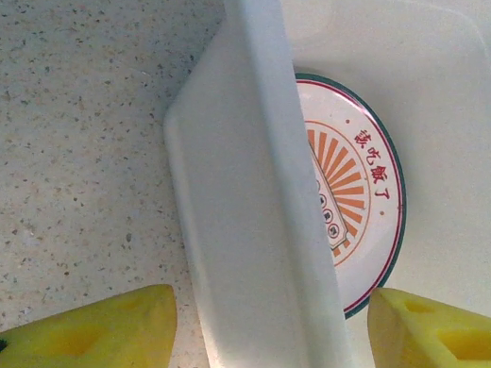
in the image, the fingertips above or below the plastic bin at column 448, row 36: below
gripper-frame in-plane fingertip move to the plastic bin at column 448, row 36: right by 11.9 cm; up by 4.2 cm
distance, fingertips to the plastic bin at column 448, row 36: 23.6 cm
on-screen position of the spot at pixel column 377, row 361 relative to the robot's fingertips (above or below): below
